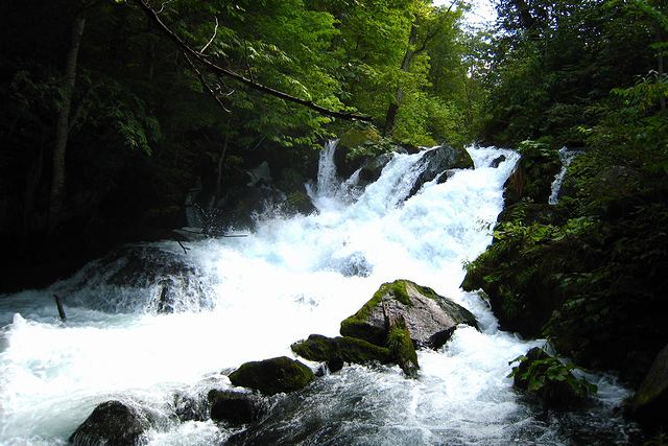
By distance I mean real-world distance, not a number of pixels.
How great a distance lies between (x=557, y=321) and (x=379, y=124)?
52.3 ft

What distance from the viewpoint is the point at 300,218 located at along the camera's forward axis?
1477cm

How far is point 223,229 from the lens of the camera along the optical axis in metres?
13.9

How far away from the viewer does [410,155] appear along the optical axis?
51.1 feet

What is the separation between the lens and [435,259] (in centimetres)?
1075

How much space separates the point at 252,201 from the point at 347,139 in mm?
4675

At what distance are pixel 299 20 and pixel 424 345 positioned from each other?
9.67m

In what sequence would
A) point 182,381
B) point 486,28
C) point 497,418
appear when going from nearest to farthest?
point 497,418 → point 182,381 → point 486,28

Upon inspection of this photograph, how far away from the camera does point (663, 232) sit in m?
4.23

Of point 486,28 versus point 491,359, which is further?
point 486,28

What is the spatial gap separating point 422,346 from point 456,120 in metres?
20.0

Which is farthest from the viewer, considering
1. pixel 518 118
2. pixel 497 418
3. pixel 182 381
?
pixel 518 118

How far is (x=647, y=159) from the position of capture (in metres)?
4.63

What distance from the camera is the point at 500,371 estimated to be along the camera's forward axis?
586 cm

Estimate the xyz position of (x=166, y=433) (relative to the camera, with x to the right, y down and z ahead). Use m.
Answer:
(-1.93, 2.43, 4.77)

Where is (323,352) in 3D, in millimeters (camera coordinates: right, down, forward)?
(-171, 2025, 6469)

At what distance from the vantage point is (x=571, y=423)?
448 centimetres

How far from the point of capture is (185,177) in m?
13.5

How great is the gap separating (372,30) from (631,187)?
14.2 metres

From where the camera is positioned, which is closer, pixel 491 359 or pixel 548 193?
pixel 491 359

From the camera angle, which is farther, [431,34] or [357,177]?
[431,34]

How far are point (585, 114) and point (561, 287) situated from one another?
6291mm

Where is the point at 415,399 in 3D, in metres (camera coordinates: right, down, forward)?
(1.06, 2.27, 5.32)
